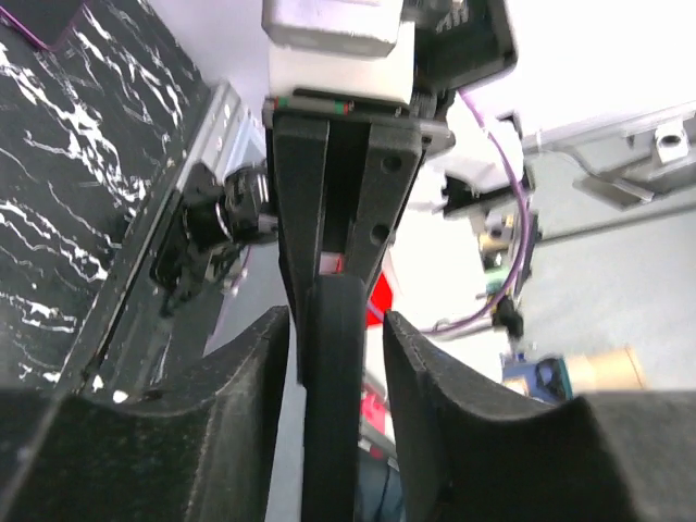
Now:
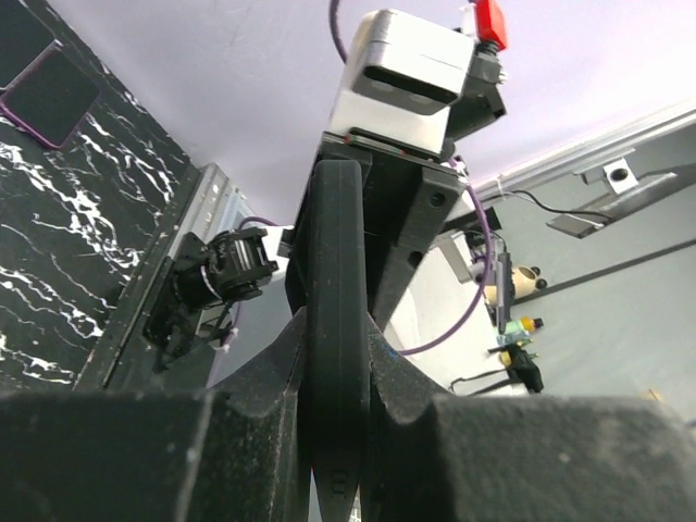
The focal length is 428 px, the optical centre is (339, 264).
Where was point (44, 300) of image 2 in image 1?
[42, 237]
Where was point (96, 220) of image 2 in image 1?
[97, 143]
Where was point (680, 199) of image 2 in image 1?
hidden
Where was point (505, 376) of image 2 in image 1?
[489, 322]
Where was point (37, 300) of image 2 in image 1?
[34, 237]
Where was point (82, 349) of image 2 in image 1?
[85, 293]
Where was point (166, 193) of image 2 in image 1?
[175, 113]
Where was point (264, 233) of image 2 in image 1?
hidden
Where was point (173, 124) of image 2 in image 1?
[183, 30]
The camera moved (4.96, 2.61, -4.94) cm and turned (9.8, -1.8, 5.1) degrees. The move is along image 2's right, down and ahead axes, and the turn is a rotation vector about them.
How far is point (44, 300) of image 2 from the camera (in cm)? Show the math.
Same point in image 1: (42, 237)
Lens distortion: small
Without the rotation = (42, 237) rotated by (-9.8, 1.8, -5.1) degrees = (61, 336)
Shift in y = 336 - 300 = 36 px
Pixels from centre = 336 - 264 = 72 px
Depth = (focal length * move down - pixels from centre * move ahead) / shift = (428 * 2.61 - 72 * (-4.94)) / 36 = (1117.08 - (-355.68)) / 36 = 1472.76 / 36 = 40.9 cm
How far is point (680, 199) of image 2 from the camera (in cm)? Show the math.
Same point in image 1: hidden, so can't triangulate
Depth ≈ 283.4 cm
